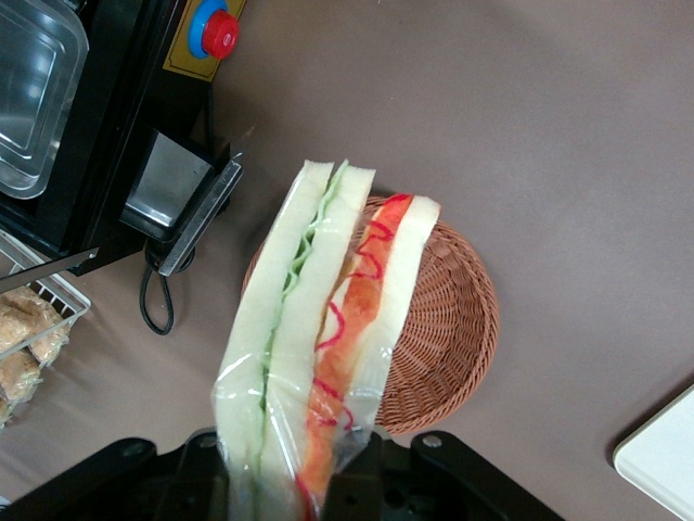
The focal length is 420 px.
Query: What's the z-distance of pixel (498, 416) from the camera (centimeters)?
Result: 54.8 cm
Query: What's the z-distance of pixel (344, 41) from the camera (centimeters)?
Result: 44.2 cm
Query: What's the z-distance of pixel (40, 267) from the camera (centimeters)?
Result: 37.4 cm
